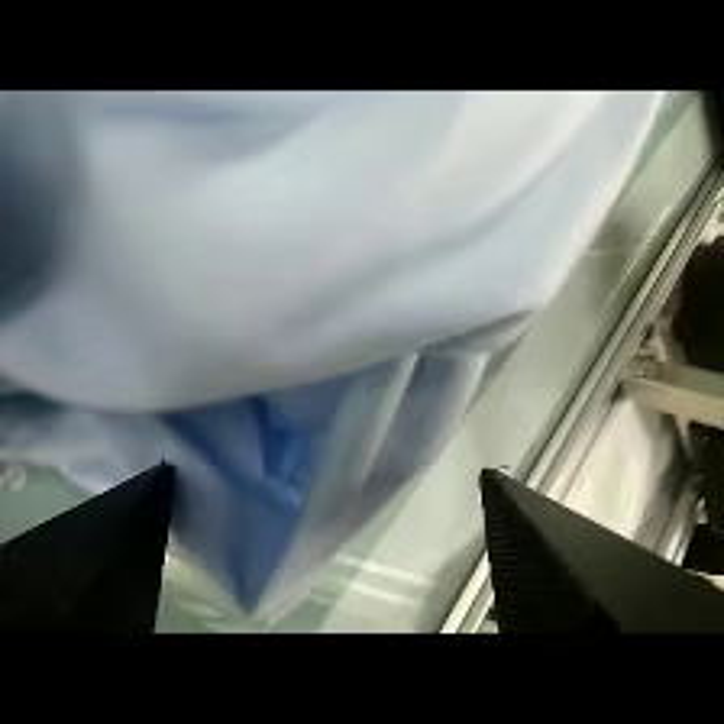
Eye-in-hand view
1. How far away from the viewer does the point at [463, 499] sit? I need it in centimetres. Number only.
34.7
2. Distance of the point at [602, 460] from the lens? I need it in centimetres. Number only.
43.5
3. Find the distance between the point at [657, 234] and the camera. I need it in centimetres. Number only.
52.1
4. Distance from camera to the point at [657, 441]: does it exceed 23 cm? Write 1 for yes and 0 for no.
1
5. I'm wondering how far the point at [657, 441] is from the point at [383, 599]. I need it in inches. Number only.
10.3
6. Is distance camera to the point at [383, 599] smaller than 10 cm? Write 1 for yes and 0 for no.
0
